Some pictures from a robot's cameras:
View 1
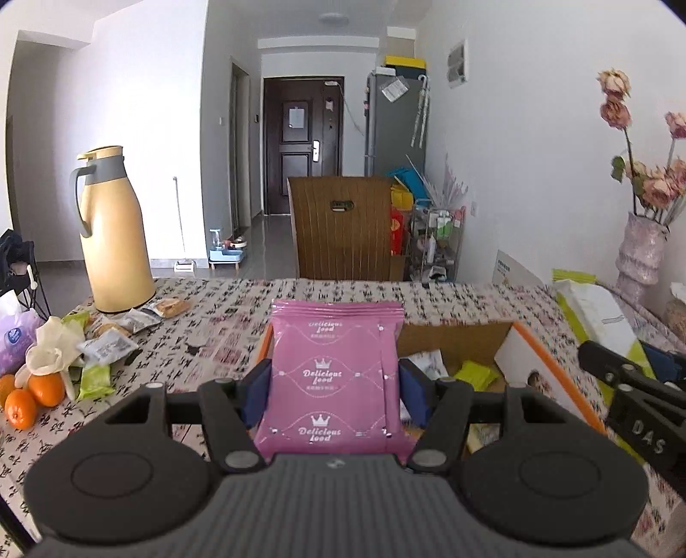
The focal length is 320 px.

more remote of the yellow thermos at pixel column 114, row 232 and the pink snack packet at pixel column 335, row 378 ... The yellow thermos
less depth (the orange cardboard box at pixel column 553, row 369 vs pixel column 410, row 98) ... The orange cardboard box at pixel column 553, row 369
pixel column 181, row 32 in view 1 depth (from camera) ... 1.84 m
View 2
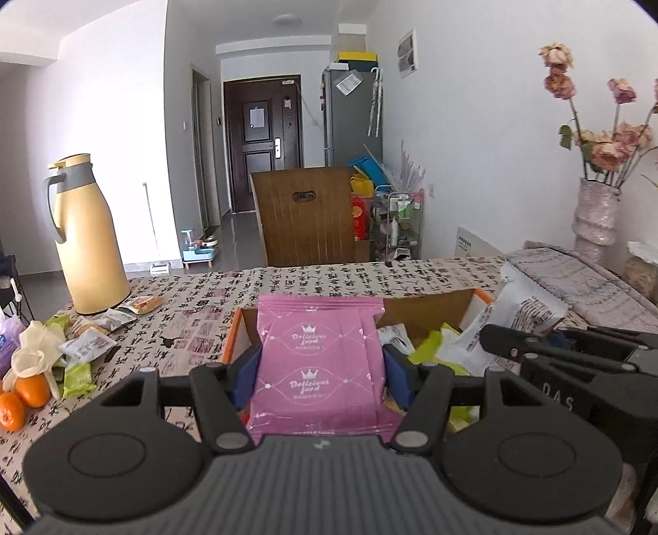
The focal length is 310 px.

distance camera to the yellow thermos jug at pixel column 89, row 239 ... 0.46 m
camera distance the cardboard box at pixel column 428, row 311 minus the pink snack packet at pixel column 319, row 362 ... 0.27 m
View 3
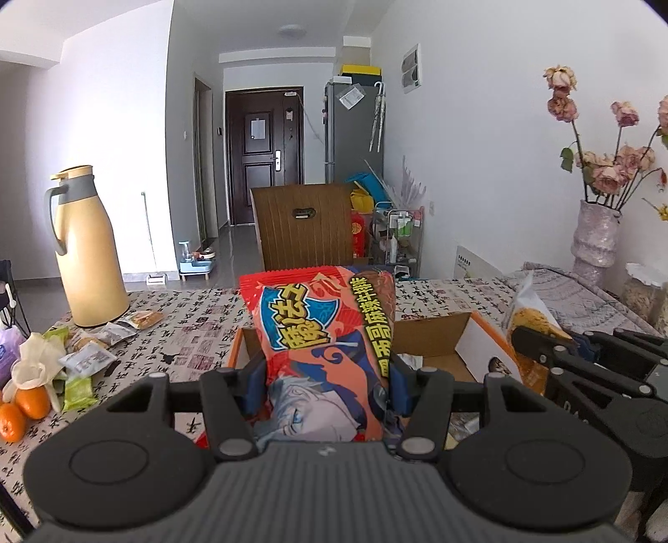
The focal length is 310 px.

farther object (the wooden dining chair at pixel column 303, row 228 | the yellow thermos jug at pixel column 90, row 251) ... The wooden dining chair
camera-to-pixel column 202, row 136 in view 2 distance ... 3.45 m
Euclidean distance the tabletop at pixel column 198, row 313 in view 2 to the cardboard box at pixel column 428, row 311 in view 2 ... 0.38 m
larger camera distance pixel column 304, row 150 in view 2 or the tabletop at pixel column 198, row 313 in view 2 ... Pixel column 304, row 150 in view 2
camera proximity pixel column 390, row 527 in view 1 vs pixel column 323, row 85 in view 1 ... Pixel column 390, row 527 in view 1
